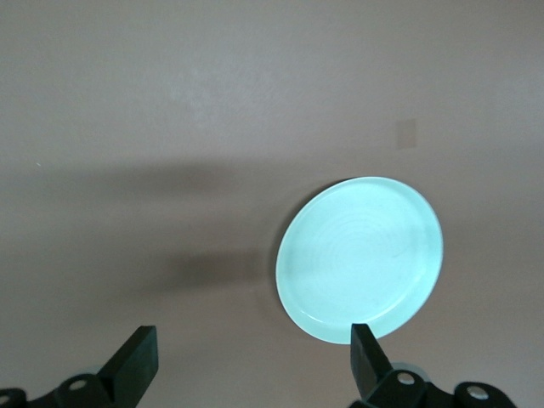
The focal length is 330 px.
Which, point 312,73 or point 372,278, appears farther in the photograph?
point 372,278

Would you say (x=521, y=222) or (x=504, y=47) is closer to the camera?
(x=504, y=47)

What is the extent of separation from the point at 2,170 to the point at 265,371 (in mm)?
316

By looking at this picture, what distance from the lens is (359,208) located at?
1.107 feet

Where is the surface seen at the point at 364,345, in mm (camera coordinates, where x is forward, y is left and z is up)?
(127, -35, -54)

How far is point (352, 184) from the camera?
0.330 meters

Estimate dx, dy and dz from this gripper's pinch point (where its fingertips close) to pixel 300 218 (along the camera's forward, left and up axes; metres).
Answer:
(0.163, -0.036, 0.052)

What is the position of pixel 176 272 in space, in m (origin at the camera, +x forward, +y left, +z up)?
(0.318, 0.095, -0.063)

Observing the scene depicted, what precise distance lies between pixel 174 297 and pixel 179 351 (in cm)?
6.1

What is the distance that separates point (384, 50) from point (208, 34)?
162 millimetres

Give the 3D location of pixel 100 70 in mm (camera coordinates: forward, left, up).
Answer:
(266, 141, 111)

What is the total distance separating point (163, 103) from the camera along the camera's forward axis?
0.921 feet

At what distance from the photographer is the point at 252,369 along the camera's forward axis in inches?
14.17

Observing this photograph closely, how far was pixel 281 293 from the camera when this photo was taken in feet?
1.095

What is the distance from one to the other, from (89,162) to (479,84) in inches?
15.08

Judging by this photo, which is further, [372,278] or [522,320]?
[522,320]

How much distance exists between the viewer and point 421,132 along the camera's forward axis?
335 mm

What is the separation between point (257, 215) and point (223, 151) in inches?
2.71

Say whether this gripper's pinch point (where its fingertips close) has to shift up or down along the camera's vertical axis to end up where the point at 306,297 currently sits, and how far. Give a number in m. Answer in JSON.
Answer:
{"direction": "down", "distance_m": 0.033}

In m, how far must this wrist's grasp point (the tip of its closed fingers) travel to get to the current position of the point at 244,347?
0.208

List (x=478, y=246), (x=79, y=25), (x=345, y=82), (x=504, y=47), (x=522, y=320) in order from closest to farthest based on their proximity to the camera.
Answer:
(x=79, y=25), (x=345, y=82), (x=504, y=47), (x=478, y=246), (x=522, y=320)

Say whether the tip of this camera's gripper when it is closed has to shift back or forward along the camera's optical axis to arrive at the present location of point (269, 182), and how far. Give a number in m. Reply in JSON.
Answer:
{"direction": "forward", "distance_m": 0.151}

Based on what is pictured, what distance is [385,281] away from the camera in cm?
36.5

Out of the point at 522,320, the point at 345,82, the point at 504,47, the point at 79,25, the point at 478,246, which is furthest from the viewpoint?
the point at 522,320

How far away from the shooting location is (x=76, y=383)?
0.339 ft

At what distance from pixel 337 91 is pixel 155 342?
25.9 centimetres

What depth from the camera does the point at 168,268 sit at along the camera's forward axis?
31.6cm
